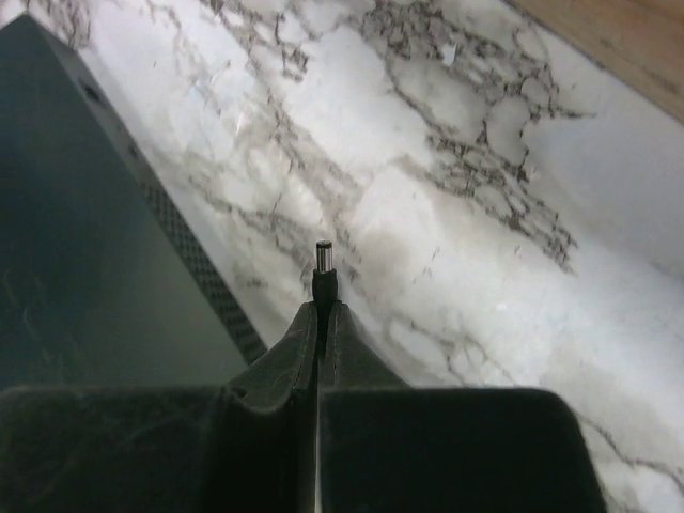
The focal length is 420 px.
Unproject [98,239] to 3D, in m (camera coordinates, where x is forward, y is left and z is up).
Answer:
(0.141, 0.083, 0.006)

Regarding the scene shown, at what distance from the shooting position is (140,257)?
139 millimetres

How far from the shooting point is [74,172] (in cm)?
14.3

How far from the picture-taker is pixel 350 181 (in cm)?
15.7

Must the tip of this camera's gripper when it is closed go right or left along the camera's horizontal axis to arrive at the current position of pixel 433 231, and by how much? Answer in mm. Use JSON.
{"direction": "right", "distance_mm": 38}

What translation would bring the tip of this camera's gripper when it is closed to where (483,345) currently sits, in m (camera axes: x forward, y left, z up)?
(0.001, -0.056, -0.011)

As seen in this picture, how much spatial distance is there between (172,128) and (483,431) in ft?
0.54

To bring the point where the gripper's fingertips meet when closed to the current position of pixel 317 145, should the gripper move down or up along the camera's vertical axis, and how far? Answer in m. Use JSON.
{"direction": "up", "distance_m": 0.062}

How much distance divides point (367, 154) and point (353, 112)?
0.67 inches

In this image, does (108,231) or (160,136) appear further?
(160,136)

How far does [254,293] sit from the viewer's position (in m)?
0.16

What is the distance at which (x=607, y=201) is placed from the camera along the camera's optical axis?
151 millimetres

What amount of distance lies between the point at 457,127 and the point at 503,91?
0.02 meters

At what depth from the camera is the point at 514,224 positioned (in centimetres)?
15.2

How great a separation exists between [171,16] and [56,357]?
135 millimetres

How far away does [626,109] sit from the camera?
6.00 inches

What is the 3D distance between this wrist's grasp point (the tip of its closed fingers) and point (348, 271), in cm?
1.8

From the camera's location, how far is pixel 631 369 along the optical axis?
0.480ft

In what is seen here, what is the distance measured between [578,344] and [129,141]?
18.1 centimetres

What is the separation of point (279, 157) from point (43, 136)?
0.08 m

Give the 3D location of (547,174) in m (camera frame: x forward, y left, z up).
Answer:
(0.153, -0.074, 0.031)

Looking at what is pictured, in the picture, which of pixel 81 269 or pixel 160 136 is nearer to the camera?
pixel 81 269

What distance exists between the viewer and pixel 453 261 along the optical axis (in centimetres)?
15.3

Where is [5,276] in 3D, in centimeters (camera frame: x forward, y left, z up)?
(14.3, 11.7, -0.6)
